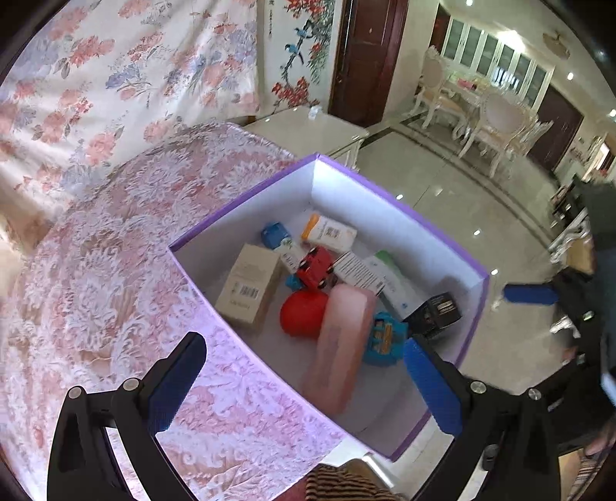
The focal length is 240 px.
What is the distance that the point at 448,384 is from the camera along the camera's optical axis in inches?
2.54

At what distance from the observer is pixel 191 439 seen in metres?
0.213

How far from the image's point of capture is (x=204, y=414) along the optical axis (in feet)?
0.767

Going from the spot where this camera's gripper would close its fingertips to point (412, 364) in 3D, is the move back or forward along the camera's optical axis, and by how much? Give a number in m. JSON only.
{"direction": "back", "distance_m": 0.036}

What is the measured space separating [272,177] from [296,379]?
246mm

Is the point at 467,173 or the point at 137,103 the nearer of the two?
the point at 137,103

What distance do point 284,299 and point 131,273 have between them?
26.5 centimetres

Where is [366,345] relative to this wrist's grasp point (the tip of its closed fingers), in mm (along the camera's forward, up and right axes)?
(96, -44, 63)

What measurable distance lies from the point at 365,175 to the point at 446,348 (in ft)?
5.149

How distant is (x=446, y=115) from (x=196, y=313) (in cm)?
350.1

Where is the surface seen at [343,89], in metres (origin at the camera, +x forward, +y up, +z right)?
(1.329, 1.264, 0.278)

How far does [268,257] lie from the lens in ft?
0.934

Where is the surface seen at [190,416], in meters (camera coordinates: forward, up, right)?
(0.230, -0.186, -0.143)

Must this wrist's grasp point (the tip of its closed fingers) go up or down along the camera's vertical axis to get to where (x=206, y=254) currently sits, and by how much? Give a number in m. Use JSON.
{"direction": "up", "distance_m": 0.050}

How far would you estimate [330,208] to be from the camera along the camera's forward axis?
0.372 m

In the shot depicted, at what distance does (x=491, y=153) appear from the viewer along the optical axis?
200.0cm

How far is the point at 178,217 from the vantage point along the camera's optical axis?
0.383m

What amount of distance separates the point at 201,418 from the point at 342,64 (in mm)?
1798

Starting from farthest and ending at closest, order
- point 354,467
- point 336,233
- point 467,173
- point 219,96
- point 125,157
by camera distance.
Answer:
point 467,173 → point 219,96 → point 125,157 → point 354,467 → point 336,233

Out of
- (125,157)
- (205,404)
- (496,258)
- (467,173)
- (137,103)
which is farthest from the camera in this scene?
(467,173)

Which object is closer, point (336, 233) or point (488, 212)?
point (336, 233)

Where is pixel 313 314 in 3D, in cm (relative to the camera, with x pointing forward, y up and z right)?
(26.2, -5.3, 1.0)

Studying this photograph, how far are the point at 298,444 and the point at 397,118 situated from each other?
9.902 feet

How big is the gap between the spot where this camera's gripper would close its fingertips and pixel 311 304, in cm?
13.9

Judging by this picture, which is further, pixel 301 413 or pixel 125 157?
pixel 125 157

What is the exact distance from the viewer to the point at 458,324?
0.781 feet

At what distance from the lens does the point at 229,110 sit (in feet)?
2.712
